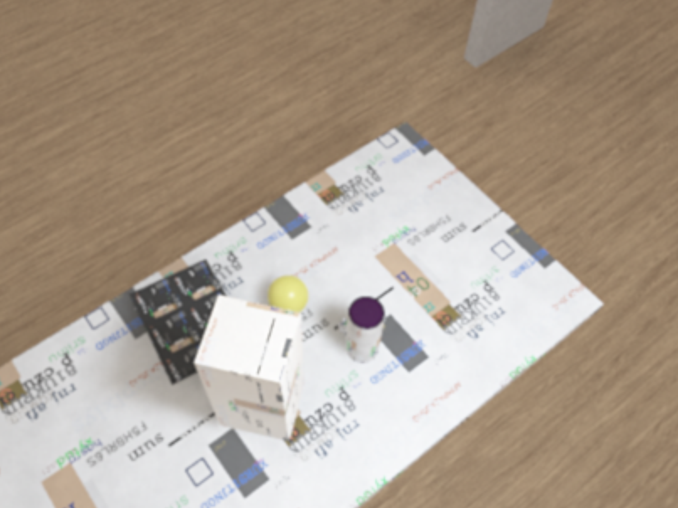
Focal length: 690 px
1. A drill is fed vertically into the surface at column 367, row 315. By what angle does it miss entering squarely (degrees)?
roughly 1°
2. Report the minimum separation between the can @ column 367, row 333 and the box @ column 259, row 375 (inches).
roughly 3.2 in
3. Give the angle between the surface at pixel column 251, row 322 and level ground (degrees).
roughly 0°
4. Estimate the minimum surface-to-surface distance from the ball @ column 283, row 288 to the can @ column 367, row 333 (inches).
roughly 3.2 in
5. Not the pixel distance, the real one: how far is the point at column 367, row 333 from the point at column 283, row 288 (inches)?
roughly 6.6 in
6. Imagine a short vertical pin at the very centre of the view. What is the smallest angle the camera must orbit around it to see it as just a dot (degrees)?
roughly 31°
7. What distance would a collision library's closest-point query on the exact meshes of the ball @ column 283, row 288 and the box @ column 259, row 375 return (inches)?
roughly 3.6 in
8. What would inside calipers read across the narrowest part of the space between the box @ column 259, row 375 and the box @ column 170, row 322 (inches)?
roughly 1.0 in
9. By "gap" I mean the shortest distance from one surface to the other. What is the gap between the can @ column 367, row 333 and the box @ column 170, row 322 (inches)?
roughly 5.8 in
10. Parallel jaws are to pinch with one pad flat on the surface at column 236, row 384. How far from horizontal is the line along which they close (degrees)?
roughly 0°
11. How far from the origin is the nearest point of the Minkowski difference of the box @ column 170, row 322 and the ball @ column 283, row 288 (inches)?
roughly 2.0 in
